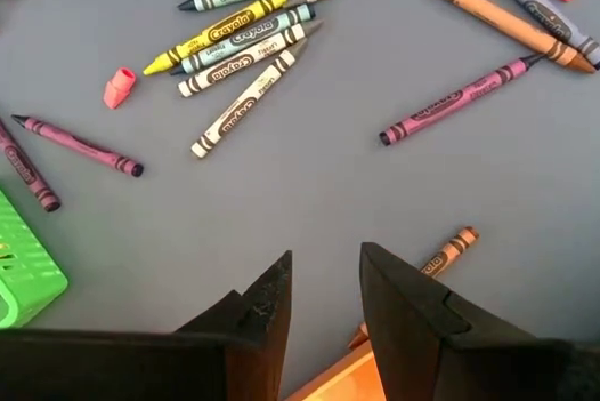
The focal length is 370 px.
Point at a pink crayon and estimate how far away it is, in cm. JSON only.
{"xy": [446, 105], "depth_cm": 19.3}
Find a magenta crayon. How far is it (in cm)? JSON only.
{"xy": [46, 130], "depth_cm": 22.2}
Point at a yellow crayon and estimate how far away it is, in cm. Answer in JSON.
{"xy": [172, 57], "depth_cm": 21.2}
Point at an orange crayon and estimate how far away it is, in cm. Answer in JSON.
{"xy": [507, 23], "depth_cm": 19.0}
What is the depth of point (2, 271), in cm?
18.0
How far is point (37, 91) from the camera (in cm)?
23.1
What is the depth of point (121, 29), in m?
0.22
